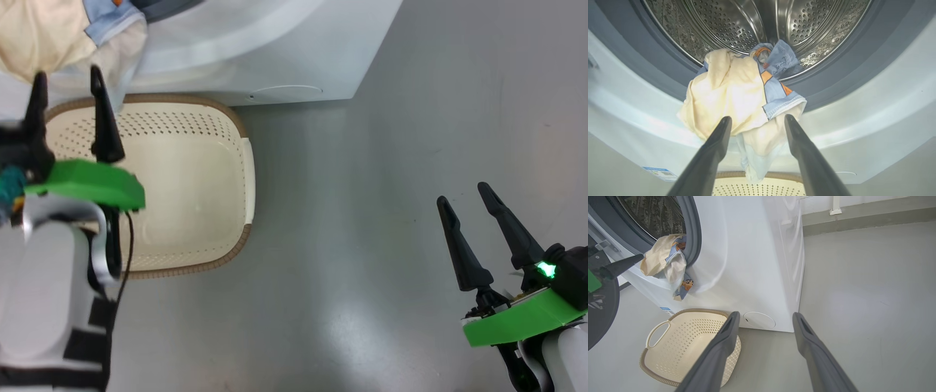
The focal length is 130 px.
Operator: Tell me the distance from the viewpoint to the big white washing machine @ [751, 264]. I need it in cm.
Robot: 25.7
Operator: Estimate depth: pixel [868, 331]. I need it in cm.
Robot: 37.5
Operator: How far off is pixel [778, 255] from whoever took this picture? I need it in cm.
Robot: 24.2
Operator: Identify the one closer to the camera: pixel [743, 232] or pixel [656, 348].
Robot: pixel [743, 232]
Operator: Distance of pixel [867, 203] from the lens? I need it in cm.
Robot: 81.2
Operator: What's the camera's distance to pixel [899, 364]? I need it in cm.
Robot: 30.1
Operator: Depth reading at pixel [671, 320]? I need it in cm.
Robot: 48.0
